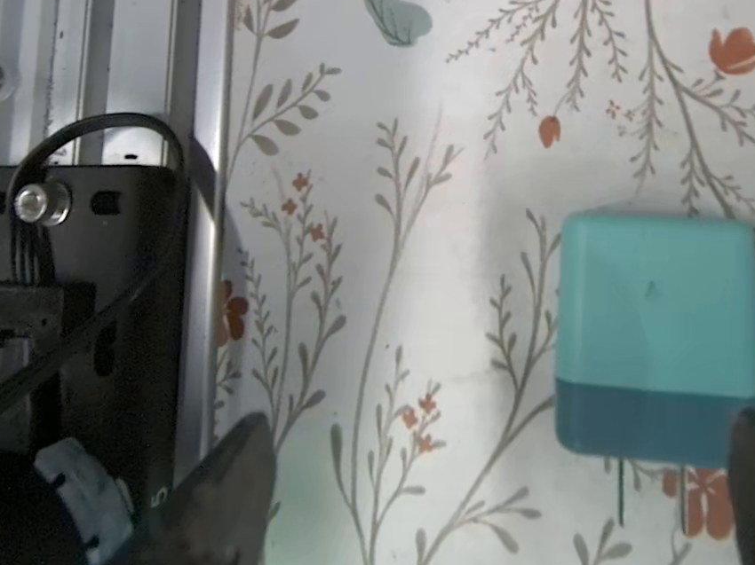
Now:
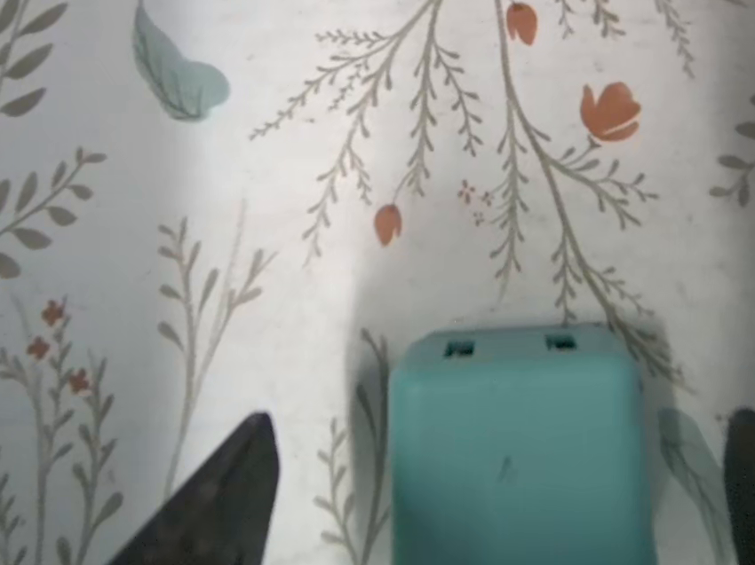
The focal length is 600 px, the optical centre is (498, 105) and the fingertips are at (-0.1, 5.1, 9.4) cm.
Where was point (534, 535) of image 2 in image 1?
[670, 345]
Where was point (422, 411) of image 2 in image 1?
[587, 242]
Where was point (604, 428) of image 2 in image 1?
[728, 275]
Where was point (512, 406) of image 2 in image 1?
[656, 252]
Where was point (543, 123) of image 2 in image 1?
[677, 58]
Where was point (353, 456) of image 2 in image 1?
[517, 305]
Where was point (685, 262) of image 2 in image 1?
out of view
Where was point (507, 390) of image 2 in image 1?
[652, 241]
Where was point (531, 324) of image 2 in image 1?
[662, 213]
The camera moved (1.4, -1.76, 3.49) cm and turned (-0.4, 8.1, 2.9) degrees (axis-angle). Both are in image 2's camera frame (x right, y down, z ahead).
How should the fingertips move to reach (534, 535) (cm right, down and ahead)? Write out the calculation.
Match in image 1: (670, 345)
Lens distortion: small
Without the rotation = (670, 345) rotated by (0.4, -8.1, -2.9) degrees = (592, 326)
Disparity in y = 326 − 535 = -209 px
Pixels from centre = 326 − 105 = 221 px
Depth = (focal length × move down − pixels from centre × move ahead) / disparity = (600 × (-1.76) − 221 × 3.49) / (-209) = (-1056 − 771.29) / (-209) = -1827.29 / (-209) = 8.7 cm
Right of the camera ≈ 0.5 cm
Down from the camera ≈ 5.9 cm
Offset = (right, down, depth) − fingertips = (0.5, 5.9, 8.7) − (-0.1, 5.1, 9.4) = (0.6, 0.8, -0.7) cm
Would closing now pinch that exact spot? yes
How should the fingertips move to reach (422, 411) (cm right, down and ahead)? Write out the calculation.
Match in image 1: (587, 242)
Lens distortion: small
Without the rotation = (587, 242) rotated by (0.4, -8.1, -2.9) degrees = (508, 234)
Disparity in y = 234 − 411 = -177 px
Pixels from centre = 234 − 105 = 129 px
Depth = (focal length × move down − pixels from centre × move ahead) / disparity = (600 × (-1.76) − 129 × 3.49) / (-177) = (-1056 − 450.21) / (-177) = -1506.21 / (-177) = 8.5 cm
Right of the camera ≈ -1.1 cm
Down from the camera ≈ 4.1 cm
Offset = (right, down, depth) − fingertips = (-1.1, 4.1, 8.5) − (-0.1, 5.1, 9.4) = (-1.0, -1.0, -0.9) cm
Would closing now pinch that exact spot? maybe
